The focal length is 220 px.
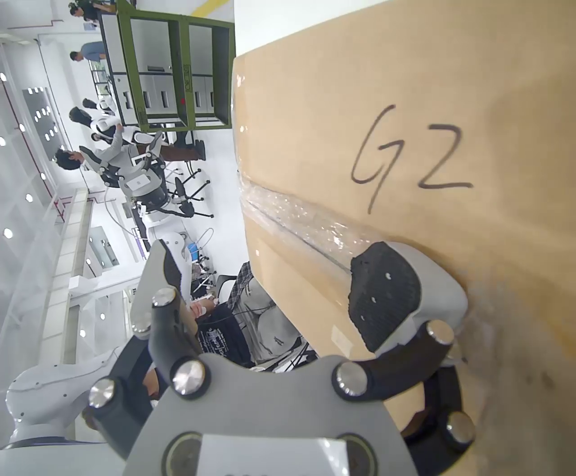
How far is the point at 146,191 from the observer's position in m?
0.423

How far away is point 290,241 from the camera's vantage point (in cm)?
17.2

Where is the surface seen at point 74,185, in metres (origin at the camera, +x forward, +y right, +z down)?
(5.196, -5.130, -1.185)

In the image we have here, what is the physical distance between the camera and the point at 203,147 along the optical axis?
2.698 metres

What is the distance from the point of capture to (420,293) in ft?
0.204

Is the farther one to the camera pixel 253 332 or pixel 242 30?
pixel 253 332

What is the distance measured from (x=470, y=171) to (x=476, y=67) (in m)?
0.029

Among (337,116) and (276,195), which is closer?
(337,116)

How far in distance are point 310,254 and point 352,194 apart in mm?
61

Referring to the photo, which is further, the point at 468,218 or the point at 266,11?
the point at 266,11

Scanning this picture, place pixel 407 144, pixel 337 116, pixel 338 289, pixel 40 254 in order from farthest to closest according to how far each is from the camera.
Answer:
pixel 40 254 > pixel 338 289 > pixel 337 116 > pixel 407 144

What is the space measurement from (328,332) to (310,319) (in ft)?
0.069

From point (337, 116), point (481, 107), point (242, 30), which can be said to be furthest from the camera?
point (242, 30)

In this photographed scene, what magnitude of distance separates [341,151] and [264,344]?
3.280 feet

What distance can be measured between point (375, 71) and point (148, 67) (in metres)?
1.799

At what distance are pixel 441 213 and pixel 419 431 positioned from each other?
0.230 ft

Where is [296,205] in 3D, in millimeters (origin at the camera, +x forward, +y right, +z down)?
(146, 11, -17)

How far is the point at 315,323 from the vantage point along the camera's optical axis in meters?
0.182

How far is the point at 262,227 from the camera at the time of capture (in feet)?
0.689

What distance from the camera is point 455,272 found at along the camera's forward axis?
74 millimetres

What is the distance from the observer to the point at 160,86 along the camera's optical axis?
140.8 cm

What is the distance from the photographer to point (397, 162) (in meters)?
0.080

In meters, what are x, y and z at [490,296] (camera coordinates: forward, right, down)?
(0.067, 0.071, 0.022)
